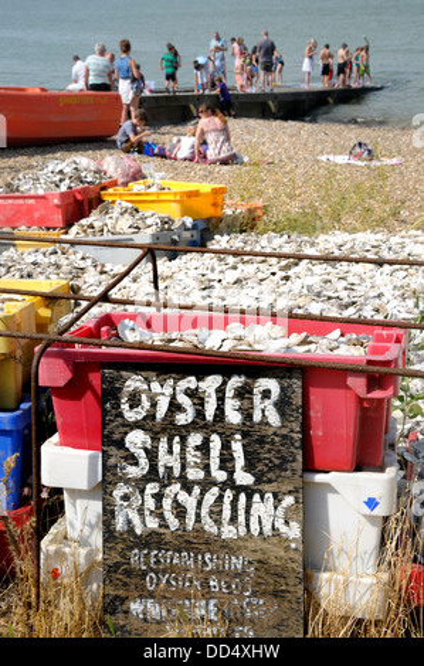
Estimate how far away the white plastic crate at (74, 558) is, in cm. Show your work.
Endpoints: (62, 517), (93, 599)
Physical size ≈ 31.4 cm
Size in pixels = √((93 - 62)² + (599 - 517)²) = 88 px
Focal length ≈ 840 px
Depth = focal length · physical size / size in pixels = 840 · 31.4 / 88 = 299.7 cm
